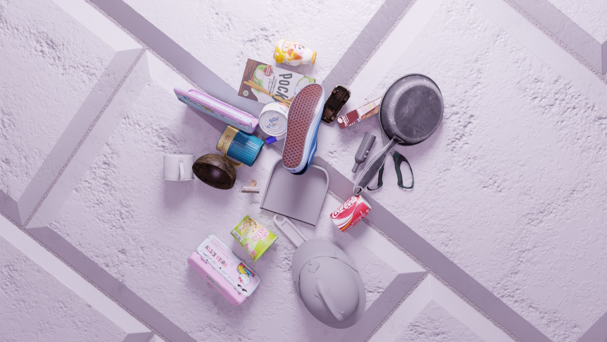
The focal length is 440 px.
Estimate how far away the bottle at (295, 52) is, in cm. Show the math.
Endpoints: (274, 49), (315, 58)
True span: about 11.0 cm
Span in the image = sqrt((315 - 274)^2 + (58 - 49)^2) = 42 px
Distance = focal length * true span / span in the image = 440 * 11.0 / 42 = 115.2 cm
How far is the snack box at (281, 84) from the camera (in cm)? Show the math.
Endpoints: (246, 62), (314, 82)
True span: about 19.1 cm
Span in the image = sqrt((314 - 246)^2 + (82 - 62)^2) = 71 px
Distance = focal length * true span / span in the image = 440 * 19.1 / 71 = 118.4 cm
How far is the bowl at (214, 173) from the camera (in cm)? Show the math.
Endpoints: (192, 171), (235, 171)
True span: about 11.7 cm
Span in the image = 235 - 192 = 43 px
Distance = focal length * true span / span in the image = 440 * 11.7 / 43 = 119.7 cm
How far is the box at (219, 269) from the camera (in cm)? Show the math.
Endpoints: (198, 246), (250, 295)
True span: about 20.4 cm
Span in the image = sqrt((250 - 198)^2 + (295 - 246)^2) = 71 px
Distance = focal length * true span / span in the image = 440 * 20.4 / 71 = 126.4 cm
